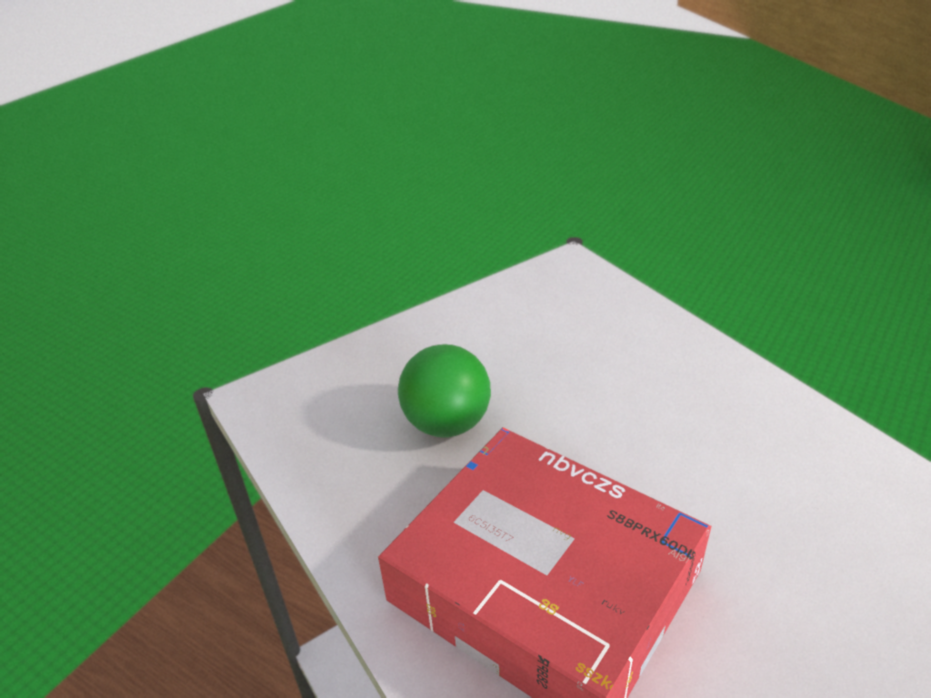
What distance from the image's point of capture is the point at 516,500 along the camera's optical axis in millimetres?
267

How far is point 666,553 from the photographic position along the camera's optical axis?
0.247 m

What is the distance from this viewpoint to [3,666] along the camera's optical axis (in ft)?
5.194

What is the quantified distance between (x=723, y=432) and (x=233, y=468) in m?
0.239

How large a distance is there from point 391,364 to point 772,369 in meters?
0.181

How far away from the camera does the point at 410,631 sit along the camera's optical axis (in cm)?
25.9

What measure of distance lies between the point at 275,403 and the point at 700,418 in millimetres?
192

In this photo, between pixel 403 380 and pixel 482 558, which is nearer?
pixel 482 558

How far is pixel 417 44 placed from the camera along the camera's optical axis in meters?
4.741

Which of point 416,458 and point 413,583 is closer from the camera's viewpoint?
point 413,583

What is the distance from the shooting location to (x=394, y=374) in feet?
1.200

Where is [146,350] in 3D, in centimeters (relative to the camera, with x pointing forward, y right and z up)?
(241.1, -101.1, -0.4)

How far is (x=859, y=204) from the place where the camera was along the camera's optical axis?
293.3 centimetres

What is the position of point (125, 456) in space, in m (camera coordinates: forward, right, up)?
(2.046, -0.914, -0.290)

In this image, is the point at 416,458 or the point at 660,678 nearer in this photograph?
the point at 660,678

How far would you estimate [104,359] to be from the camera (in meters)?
2.384

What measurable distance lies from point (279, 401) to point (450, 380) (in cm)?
9.5
